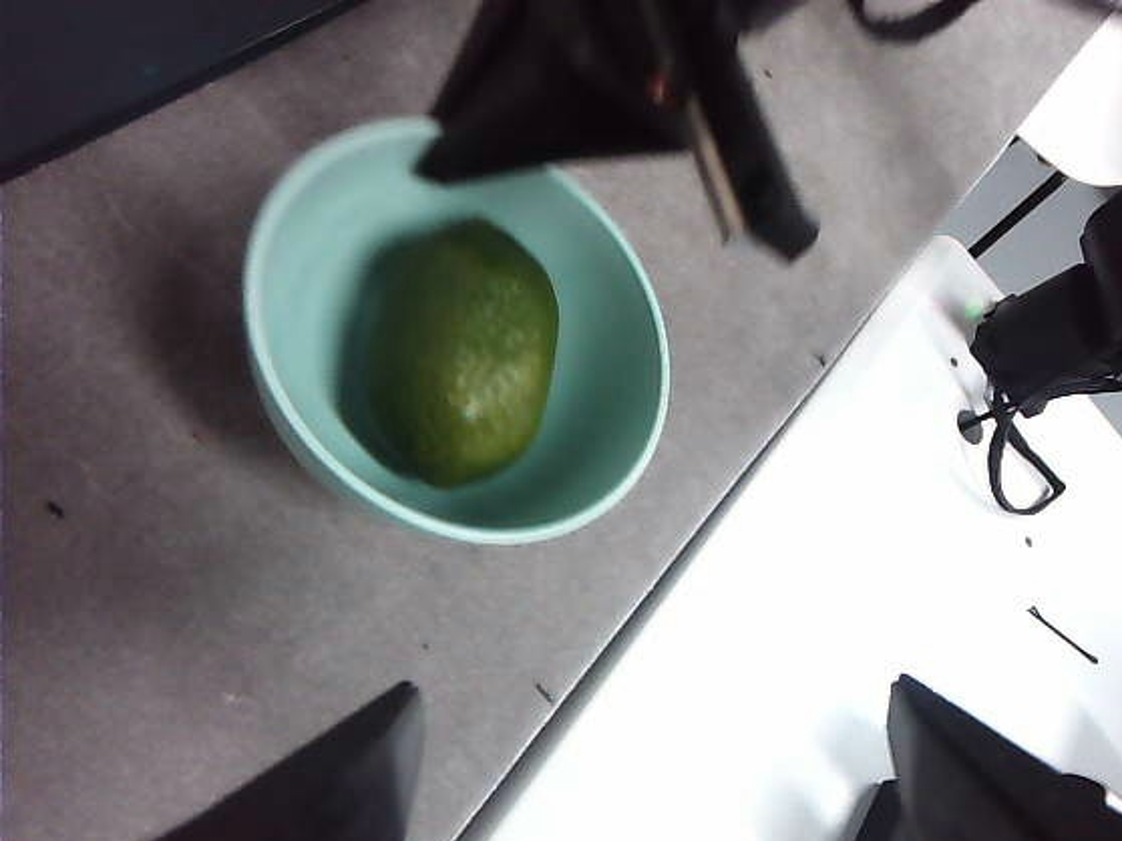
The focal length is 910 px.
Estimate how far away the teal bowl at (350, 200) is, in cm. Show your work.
Real size ≈ 13.0 cm
Edges: (248, 255), (661, 419)
Size in pixels = √((661 - 248)² + (419 - 255)²) = 444 px
Depth = focal length · real size / size in pixels = 910 · 13.0 / 444 = 26.6 cm
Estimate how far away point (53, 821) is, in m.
0.239
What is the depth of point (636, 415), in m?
0.306
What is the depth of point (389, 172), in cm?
27.2
